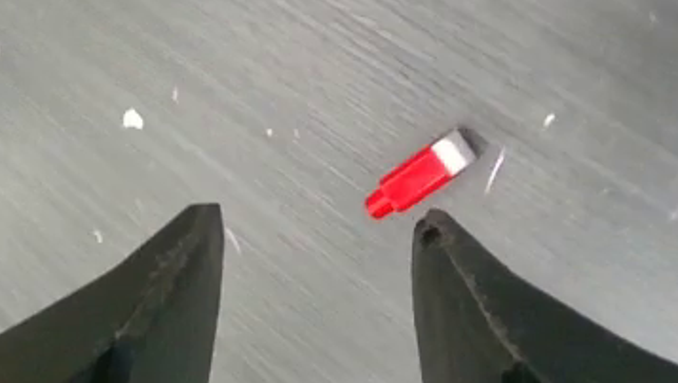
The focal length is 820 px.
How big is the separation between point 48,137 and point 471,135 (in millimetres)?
191

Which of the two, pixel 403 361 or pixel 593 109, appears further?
pixel 403 361

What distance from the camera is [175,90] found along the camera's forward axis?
310 mm

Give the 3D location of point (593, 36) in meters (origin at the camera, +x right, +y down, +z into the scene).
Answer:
(0.073, -0.044, 0.232)

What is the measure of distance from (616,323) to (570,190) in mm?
43

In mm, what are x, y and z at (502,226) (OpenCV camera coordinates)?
(52, 11, 263)

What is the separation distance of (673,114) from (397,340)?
4.83 inches

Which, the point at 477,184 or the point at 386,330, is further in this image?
the point at 386,330

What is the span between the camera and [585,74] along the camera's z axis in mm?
237

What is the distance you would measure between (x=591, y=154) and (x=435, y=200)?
0.053 meters

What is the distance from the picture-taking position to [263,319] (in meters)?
0.322

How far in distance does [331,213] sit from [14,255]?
176mm

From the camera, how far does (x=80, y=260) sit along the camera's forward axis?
363 mm

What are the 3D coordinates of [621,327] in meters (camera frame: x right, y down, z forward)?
(0.086, 0.041, 0.254)

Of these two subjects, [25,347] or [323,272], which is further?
[323,272]

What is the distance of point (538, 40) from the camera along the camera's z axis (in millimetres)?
240

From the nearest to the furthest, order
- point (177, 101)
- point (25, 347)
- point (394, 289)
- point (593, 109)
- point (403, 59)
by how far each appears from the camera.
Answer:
point (25, 347) → point (593, 109) → point (403, 59) → point (394, 289) → point (177, 101)

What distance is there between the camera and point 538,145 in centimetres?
25.0

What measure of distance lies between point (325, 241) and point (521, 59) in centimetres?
9.8

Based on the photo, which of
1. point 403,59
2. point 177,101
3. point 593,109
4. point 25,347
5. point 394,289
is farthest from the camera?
point 177,101

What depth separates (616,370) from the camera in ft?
0.253

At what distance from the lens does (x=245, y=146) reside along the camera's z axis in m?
0.302

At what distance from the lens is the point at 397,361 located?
11.72 inches
